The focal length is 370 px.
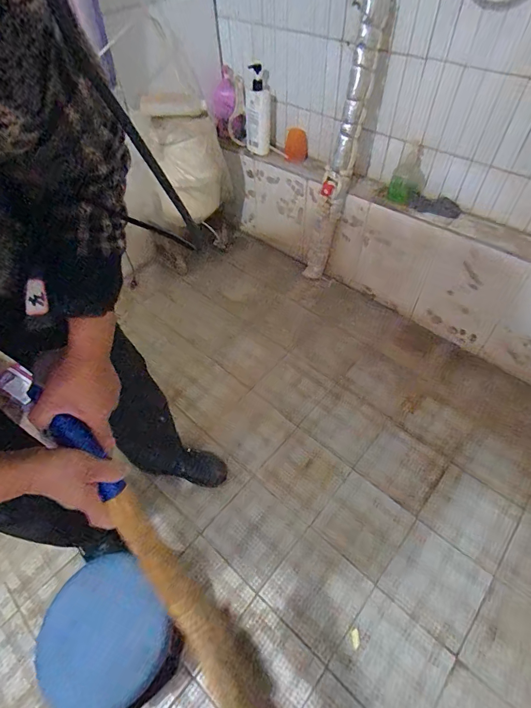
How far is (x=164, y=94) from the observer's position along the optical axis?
113.5 centimetres

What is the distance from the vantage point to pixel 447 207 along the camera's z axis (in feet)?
3.695

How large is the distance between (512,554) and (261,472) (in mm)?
654

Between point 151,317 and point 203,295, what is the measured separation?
22.2 centimetres

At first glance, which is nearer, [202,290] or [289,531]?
[289,531]

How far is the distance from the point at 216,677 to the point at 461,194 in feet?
4.095

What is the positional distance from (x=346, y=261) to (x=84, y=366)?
116.4 centimetres

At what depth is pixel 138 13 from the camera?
101.8 cm

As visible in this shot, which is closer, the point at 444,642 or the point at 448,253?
the point at 444,642

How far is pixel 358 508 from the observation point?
1002mm

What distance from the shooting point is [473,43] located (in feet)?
2.909

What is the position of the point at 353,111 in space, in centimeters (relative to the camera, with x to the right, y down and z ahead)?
(24.5, -67.8, 104.5)

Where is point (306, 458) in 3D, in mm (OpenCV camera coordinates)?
(120, 307, 1093)

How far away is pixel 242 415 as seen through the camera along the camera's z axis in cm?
117.7

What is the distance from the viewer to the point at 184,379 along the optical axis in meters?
1.251

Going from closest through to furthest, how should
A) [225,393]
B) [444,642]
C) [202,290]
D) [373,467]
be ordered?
[444,642], [373,467], [225,393], [202,290]

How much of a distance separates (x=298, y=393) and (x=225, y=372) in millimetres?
255

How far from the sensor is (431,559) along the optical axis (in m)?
0.916

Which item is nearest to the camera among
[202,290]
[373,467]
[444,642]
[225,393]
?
[444,642]

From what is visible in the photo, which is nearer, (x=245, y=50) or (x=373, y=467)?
(x=373, y=467)

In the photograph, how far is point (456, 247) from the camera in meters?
1.102

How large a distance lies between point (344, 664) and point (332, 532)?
26.4 centimetres

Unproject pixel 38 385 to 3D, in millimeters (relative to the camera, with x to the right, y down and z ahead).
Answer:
(-265, 37, 435)
